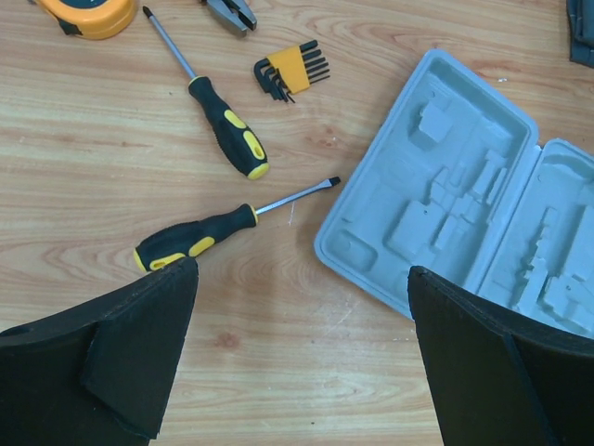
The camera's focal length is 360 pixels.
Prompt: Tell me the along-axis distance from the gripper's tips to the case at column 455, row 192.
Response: 5 inches

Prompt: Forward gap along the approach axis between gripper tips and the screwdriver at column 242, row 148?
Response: 5 inches

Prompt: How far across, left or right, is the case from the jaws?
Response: right by 5 inches

